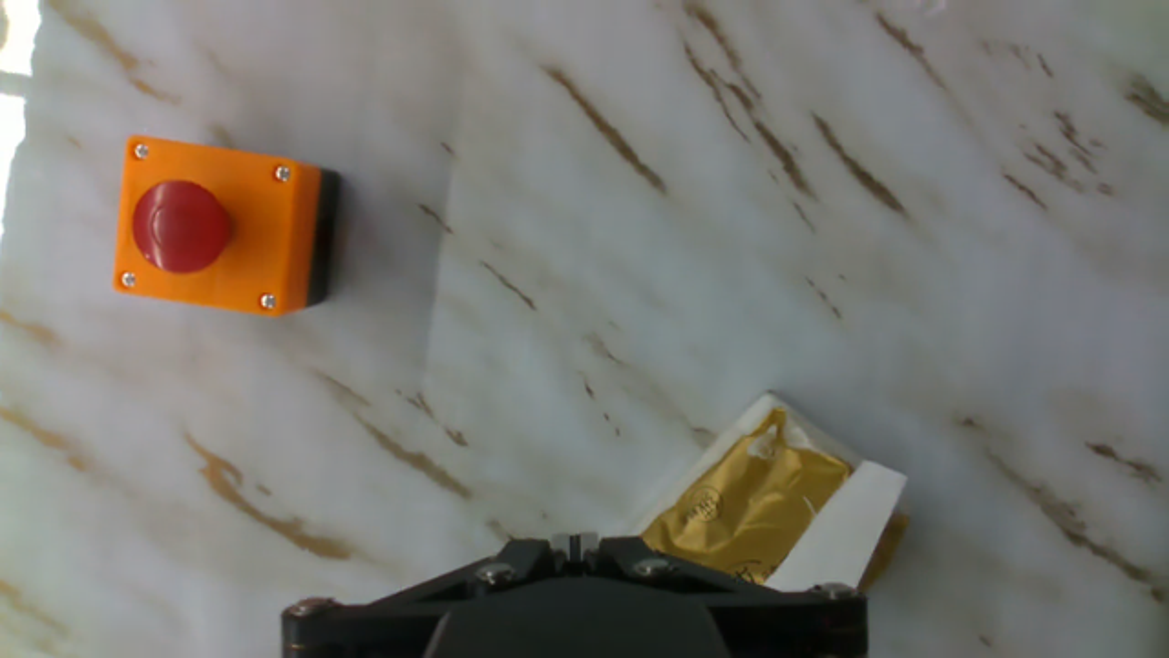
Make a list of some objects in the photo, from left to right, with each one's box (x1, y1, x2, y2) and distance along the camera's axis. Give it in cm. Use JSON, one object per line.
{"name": "orange emergency stop button", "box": [113, 137, 340, 314], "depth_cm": 35.1}
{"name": "gold foil packet box", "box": [627, 393, 908, 590], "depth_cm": 41.1}

